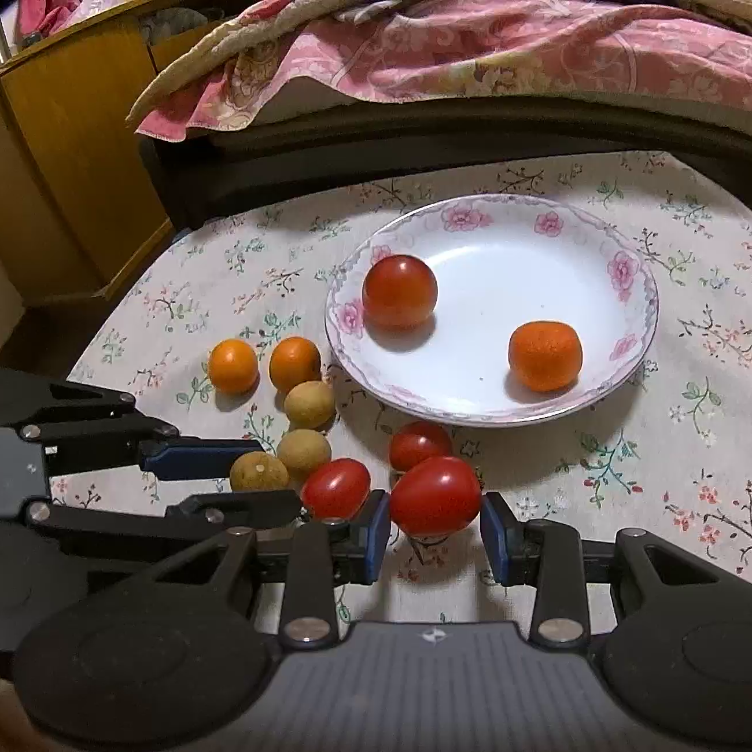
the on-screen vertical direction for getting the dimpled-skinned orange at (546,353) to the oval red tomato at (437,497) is down
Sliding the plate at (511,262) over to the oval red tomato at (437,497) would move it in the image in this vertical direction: down.
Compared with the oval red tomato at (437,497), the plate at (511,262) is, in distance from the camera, farther.
